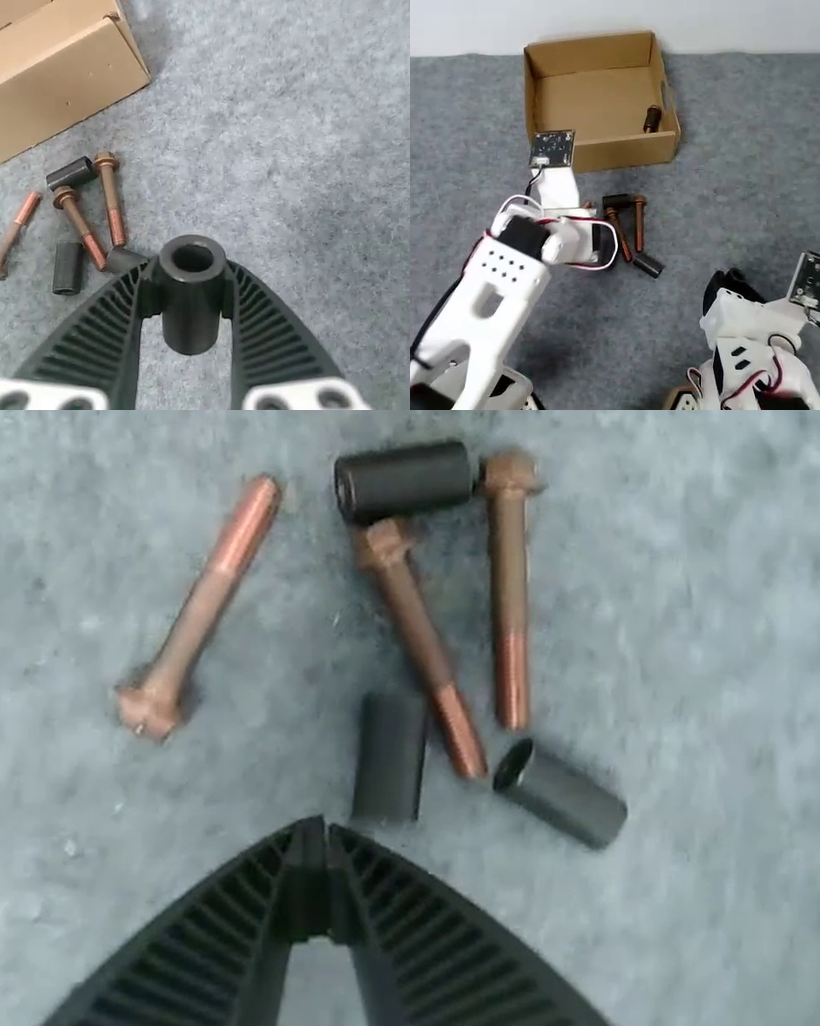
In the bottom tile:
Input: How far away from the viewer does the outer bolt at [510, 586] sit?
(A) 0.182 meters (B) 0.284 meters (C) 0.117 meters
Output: (A) 0.182 meters
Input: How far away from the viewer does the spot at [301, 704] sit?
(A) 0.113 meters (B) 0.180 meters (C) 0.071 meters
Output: (B) 0.180 meters
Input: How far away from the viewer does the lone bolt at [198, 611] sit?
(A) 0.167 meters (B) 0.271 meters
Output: (A) 0.167 meters
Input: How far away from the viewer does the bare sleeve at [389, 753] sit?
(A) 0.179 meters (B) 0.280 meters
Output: (A) 0.179 meters
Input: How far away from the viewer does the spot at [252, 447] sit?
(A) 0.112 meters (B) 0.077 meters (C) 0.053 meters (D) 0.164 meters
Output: (D) 0.164 meters
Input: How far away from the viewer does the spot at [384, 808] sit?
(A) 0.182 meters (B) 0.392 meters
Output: (A) 0.182 meters
